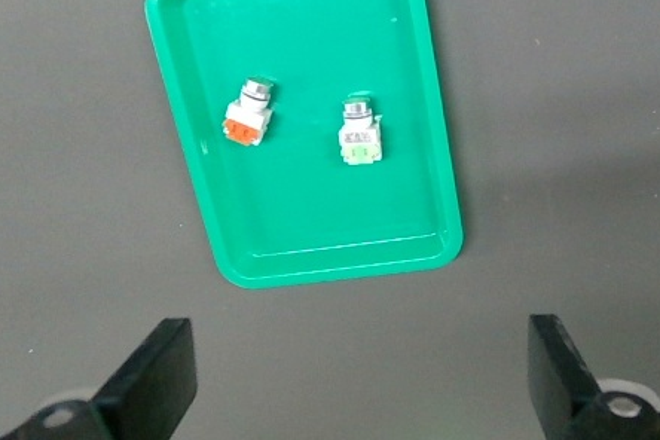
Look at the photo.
Does the green-topped white switch located at [358, 133] fit in 0.07m of space side to side?

yes

Determine the physical width of the orange-topped white switch located at [250, 113]. Reply in plain English.

Around 0.042m, I'd say.

From end to end, how long is the green-topped white switch located at [358, 133]? Reply in plain English.

Approximately 0.066m.

Measure the green-topped white switch located at [358, 133] to the green tray located at [306, 14], straight line. Reply in plain English.

Around 0.126m, point to point.

The orange-topped white switch located at [250, 113] length? Reply in plain English.

0.063m end to end.

